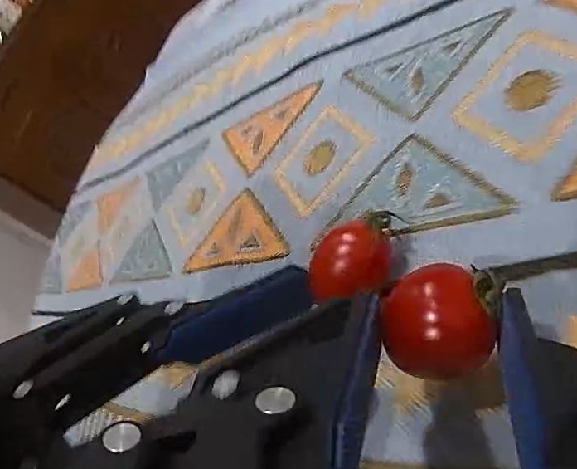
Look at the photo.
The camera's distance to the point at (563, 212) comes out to 13.2 centimeters.
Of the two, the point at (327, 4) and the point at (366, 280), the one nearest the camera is the point at (366, 280).
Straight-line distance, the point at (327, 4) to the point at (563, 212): 21.0 centimeters.
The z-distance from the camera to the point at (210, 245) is 26.8 centimeters.
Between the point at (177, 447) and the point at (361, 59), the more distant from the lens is the point at (361, 59).
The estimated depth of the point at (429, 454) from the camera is 13.4 centimeters.
